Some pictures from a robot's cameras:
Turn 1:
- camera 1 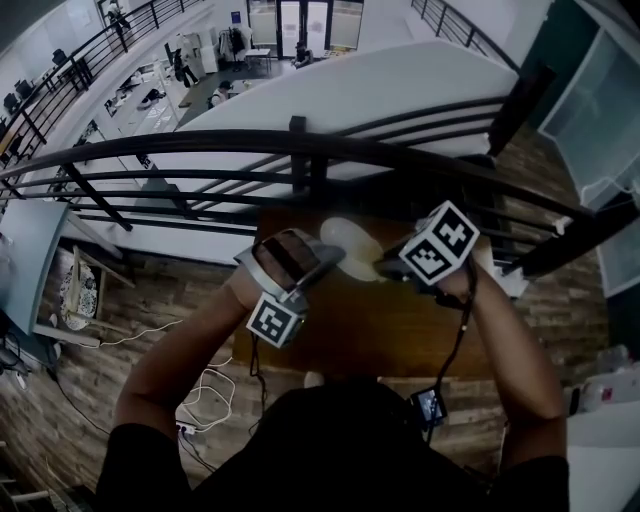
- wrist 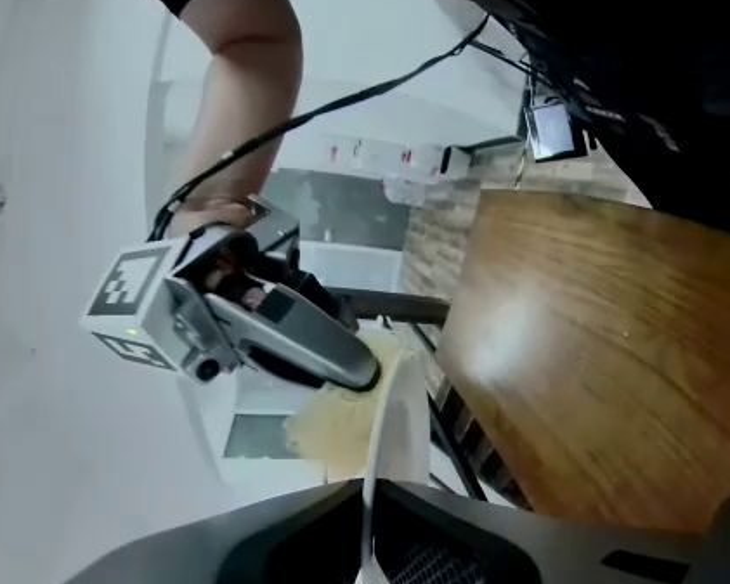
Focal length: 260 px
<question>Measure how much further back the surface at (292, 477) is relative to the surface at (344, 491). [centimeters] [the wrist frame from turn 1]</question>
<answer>279 cm</answer>
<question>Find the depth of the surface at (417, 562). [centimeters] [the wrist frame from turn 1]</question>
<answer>6 cm</answer>
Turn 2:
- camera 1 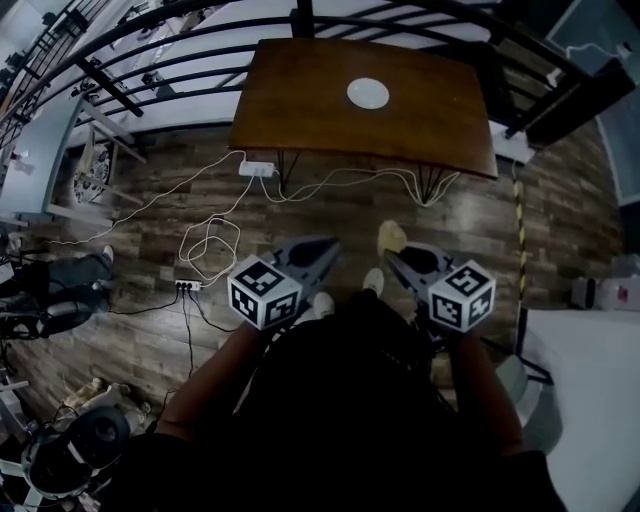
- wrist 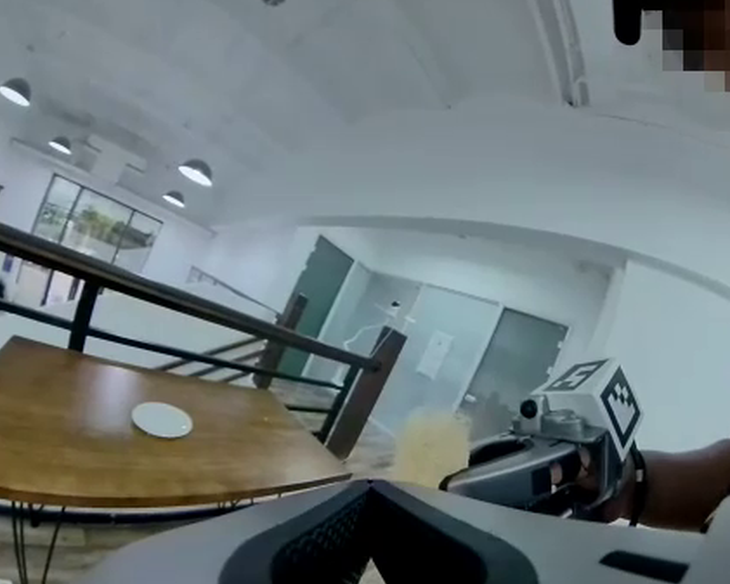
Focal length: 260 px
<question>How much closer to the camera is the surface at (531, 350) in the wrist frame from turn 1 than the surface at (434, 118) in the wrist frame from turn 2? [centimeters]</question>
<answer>204 cm</answer>
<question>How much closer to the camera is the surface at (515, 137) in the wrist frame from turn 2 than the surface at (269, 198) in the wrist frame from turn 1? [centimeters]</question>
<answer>150 cm</answer>
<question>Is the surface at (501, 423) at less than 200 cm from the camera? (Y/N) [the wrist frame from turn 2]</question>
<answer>N</answer>
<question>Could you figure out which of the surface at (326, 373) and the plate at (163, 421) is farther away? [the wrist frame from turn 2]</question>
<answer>The surface at (326, 373)</answer>
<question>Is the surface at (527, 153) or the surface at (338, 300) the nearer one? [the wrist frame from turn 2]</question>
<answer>The surface at (527, 153)</answer>
